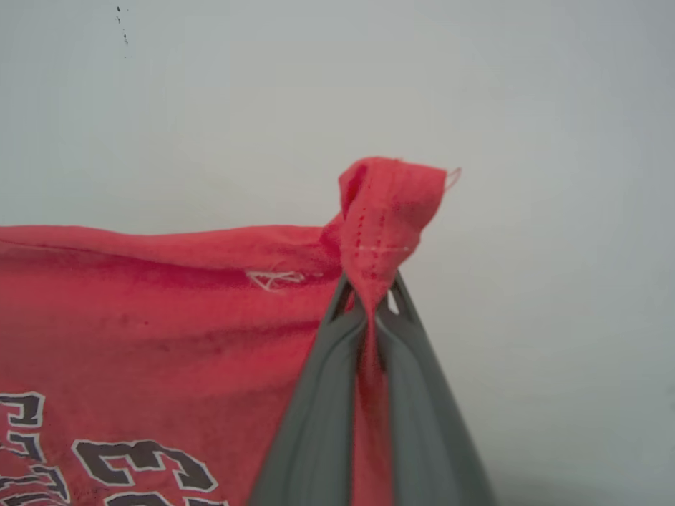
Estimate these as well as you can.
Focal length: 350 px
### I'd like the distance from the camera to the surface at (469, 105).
Roughly 0.339 m.

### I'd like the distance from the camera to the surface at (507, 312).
Roughly 0.394 m.

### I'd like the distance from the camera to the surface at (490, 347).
Roughly 0.419 m.

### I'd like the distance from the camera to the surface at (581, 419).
Roughly 0.426 m.

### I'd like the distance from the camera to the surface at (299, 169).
Roughly 0.401 m.

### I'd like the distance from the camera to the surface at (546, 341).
Roughly 0.396 m.

